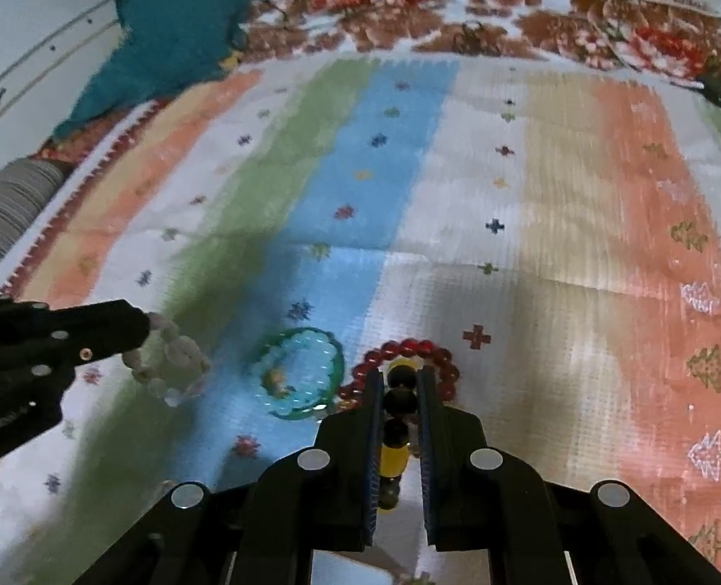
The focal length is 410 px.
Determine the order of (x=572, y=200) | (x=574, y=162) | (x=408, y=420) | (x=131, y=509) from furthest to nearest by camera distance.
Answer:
(x=574, y=162) → (x=572, y=200) → (x=131, y=509) → (x=408, y=420)

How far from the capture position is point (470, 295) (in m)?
0.30

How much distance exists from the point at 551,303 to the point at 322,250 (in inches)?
7.80

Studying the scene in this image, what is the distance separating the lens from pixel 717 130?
36.3 cm

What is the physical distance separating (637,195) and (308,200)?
0.33m

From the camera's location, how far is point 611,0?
0.52 m

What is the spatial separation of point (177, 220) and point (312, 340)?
243 mm

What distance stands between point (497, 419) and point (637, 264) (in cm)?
18.1

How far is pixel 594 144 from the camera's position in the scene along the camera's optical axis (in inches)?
14.98

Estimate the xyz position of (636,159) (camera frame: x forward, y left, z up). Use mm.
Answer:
(357, -300, 148)

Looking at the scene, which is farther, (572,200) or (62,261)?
(62,261)

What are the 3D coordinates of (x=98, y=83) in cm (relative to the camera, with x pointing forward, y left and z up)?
(69.3, 60.9, 45.9)

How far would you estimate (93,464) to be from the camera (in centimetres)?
27.2

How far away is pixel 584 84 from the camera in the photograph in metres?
0.46

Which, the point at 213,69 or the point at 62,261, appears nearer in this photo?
the point at 62,261

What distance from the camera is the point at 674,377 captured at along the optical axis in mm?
225

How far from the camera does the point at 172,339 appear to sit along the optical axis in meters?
0.17

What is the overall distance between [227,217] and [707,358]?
467mm

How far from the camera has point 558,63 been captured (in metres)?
0.50

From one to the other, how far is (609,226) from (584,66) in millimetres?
358

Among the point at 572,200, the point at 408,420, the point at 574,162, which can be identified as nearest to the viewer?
the point at 408,420

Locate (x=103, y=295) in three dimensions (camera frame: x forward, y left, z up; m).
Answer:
(0.391, 0.288, -0.004)

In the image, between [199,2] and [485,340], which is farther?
[199,2]
